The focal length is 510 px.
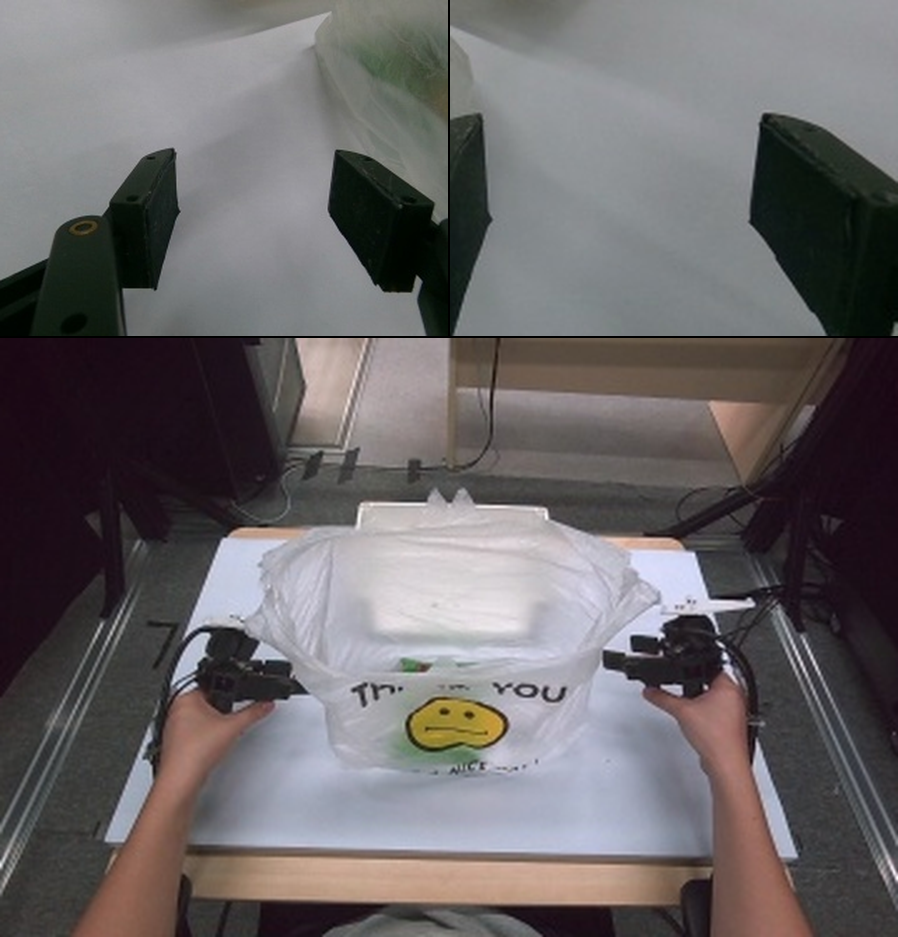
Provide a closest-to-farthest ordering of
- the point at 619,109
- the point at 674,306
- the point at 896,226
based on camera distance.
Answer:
the point at 896,226 → the point at 674,306 → the point at 619,109

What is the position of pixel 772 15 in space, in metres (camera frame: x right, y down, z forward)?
(0.038, -0.061, 0.208)

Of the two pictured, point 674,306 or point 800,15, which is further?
point 800,15

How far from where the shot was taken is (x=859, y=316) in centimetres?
8.1

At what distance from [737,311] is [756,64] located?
91 millimetres

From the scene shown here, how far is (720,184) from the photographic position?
177 millimetres

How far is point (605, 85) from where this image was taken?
0.198m

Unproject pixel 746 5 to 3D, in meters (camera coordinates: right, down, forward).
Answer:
(0.029, -0.066, 0.211)

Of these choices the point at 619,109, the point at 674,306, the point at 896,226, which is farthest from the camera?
the point at 619,109

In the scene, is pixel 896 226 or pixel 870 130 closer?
pixel 896 226

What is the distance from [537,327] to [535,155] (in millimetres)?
62

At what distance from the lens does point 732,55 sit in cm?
20.1

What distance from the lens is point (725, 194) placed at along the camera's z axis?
17.6 centimetres

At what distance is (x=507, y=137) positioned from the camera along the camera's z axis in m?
0.191

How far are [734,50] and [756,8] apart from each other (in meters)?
0.023

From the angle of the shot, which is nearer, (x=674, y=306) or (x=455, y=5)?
(x=674, y=306)

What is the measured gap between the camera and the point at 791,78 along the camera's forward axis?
19.4cm

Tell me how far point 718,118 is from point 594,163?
4.8cm

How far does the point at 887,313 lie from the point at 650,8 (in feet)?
0.541

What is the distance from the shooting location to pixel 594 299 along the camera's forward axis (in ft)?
0.532

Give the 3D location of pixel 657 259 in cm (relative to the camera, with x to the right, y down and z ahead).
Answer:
(-0.6, 2.9, 16.7)

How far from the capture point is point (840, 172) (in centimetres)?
8.3

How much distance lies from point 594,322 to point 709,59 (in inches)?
4.17
